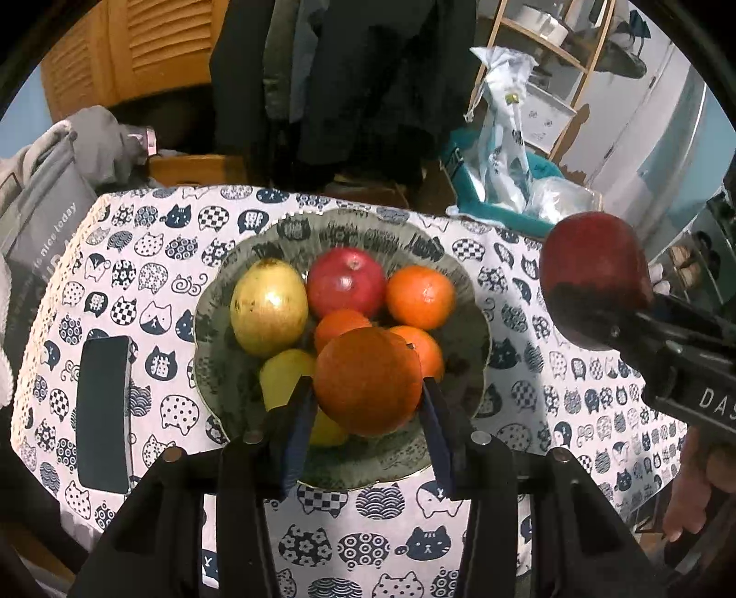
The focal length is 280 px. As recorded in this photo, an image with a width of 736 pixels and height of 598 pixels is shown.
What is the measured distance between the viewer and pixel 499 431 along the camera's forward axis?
218 millimetres

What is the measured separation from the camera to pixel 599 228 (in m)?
0.09

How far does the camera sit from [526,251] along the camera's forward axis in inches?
13.21

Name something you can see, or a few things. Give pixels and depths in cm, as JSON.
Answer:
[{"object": "pear", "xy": [269, 305], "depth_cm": 20.1}, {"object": "orange", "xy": [368, 380], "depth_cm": 9.8}, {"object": "bowl", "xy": [478, 322], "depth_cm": 23.3}]

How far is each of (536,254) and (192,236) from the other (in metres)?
0.45

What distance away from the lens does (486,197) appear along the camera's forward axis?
50.4cm

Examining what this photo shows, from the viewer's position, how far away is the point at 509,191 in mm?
465

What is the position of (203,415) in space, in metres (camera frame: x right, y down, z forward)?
(-0.143, 0.093, 0.207)

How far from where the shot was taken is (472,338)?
0.24 metres

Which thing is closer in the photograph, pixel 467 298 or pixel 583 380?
pixel 467 298

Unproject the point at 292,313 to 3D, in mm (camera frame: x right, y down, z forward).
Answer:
(-55, 3, 209)

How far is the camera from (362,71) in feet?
1.03

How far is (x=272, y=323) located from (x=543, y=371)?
0.28 m

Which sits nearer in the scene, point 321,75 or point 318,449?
point 318,449

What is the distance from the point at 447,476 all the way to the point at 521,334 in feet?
0.83

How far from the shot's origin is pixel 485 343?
0.22m

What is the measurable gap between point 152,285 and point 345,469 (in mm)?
273

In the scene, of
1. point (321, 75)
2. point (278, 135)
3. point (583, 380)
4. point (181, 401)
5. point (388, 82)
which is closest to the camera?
point (181, 401)
